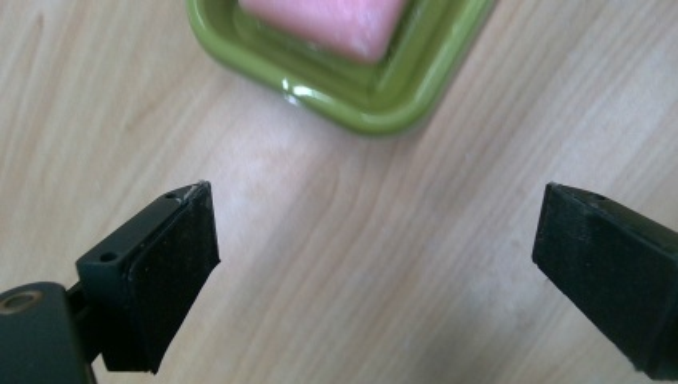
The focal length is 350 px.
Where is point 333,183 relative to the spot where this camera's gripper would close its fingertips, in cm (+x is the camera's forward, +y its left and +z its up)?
(4.6, 1.2, 1.2)

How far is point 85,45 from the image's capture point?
0.159 m

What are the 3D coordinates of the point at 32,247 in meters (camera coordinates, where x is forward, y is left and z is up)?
(0.177, 0.157, -0.028)

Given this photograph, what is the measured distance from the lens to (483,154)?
152 mm

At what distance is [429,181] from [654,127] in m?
0.096

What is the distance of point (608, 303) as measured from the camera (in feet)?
0.241

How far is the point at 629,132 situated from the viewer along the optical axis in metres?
0.146

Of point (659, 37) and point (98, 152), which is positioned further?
point (98, 152)

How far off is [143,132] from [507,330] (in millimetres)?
196

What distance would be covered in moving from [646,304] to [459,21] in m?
0.092

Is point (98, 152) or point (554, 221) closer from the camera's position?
point (554, 221)

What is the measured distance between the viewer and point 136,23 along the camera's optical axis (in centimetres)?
15.5

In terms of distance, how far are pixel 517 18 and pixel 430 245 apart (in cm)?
10.3

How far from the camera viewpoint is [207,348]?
6.95 inches

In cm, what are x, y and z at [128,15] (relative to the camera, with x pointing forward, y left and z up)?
(15.5, 9.5, 8.0)

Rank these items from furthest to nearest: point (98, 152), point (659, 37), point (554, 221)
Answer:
point (98, 152) > point (659, 37) > point (554, 221)

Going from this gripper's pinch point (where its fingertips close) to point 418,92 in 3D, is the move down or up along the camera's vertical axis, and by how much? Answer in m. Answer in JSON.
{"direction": "up", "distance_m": 0.041}

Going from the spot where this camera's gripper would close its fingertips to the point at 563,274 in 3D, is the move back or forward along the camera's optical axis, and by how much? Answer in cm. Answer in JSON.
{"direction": "back", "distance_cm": 2.7}

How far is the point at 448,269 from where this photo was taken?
0.530 ft

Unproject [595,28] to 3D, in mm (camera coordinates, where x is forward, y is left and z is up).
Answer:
(141, -105, 67)

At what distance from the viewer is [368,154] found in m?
0.156

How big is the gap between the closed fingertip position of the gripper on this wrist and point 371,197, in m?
0.046

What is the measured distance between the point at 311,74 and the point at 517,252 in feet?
0.392

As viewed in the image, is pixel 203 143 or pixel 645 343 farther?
pixel 203 143

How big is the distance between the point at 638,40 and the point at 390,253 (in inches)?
5.31

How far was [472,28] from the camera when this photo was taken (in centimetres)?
11.4

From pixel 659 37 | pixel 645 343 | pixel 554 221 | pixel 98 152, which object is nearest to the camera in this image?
pixel 645 343
